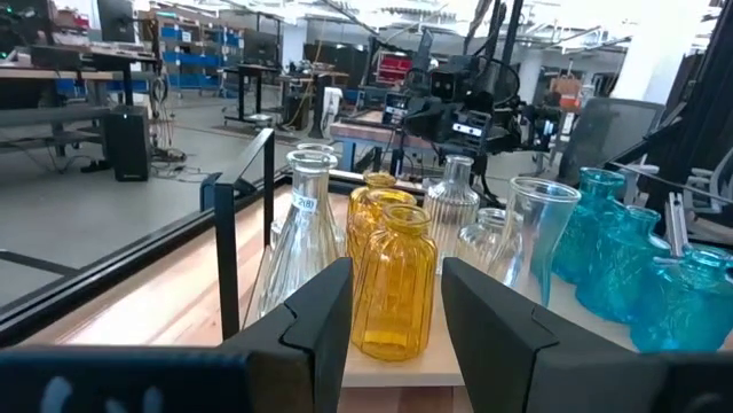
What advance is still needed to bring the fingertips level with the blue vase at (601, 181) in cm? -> Looks like 30.2 cm.
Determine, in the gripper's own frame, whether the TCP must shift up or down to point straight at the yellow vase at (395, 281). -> Go down.
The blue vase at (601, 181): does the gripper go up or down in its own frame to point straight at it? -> Shift down.
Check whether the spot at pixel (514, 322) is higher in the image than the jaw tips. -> No.
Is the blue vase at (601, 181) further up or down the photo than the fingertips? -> The blue vase at (601, 181) is further up in the photo.
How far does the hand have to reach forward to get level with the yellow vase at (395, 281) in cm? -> 13.7 cm in the pointing direction.
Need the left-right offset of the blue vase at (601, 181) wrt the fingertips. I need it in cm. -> It comes to 25.0 cm right.
